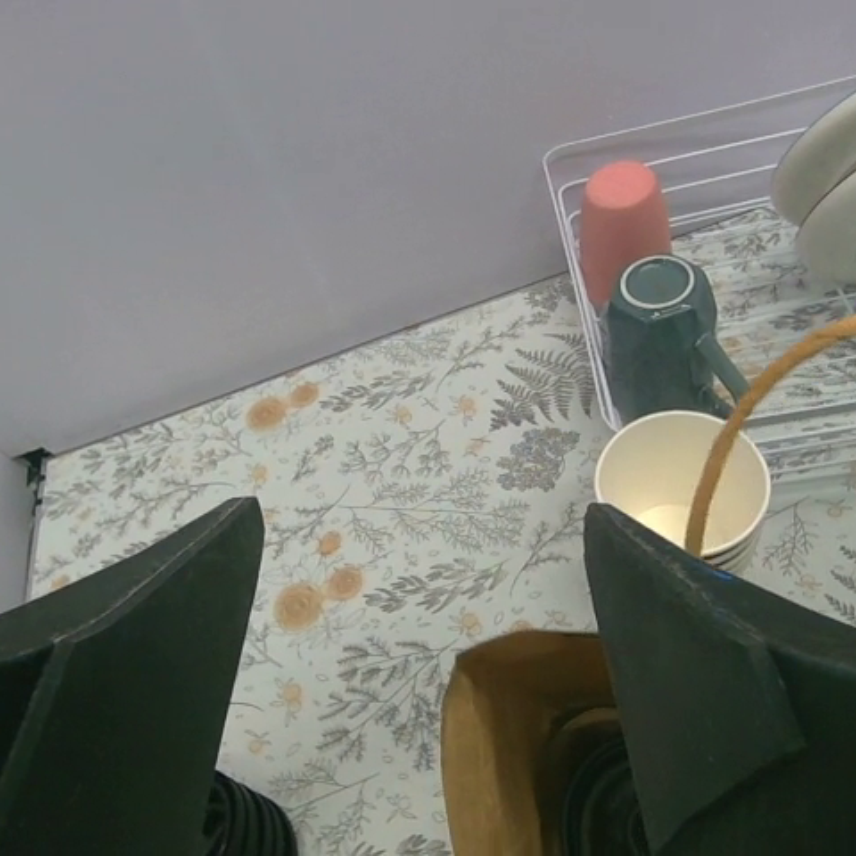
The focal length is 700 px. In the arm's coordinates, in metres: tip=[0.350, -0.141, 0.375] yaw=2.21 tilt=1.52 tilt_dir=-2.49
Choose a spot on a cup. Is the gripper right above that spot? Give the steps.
Cup: at (648, 471)
Spot straight below the gripper: (547, 804)
Error right in the image ≈ 0.079 m
Error up in the image ≈ 0.136 m
Image right, in the arm's axes = (cos(yaw), sin(yaw)) = (cos(2.21), sin(2.21)) = (-0.597, 0.803)
Image up, in the arm's axes = (-sin(yaw), cos(yaw)) = (-0.803, -0.597)
Move = error right × image right + error up × image up = 0.079 × (-0.597, 0.803) + 0.136 × (-0.803, -0.597) = (-0.156, -0.018) m
Goal = tip + move = (0.350, -0.141) + (-0.156, -0.018) = (0.194, -0.159) m
Length of the move = √((-0.156)² + (-0.018)²) = 0.157 m
Lined up (within 0.02 m)? 0.157 ≥ 0.02, so no
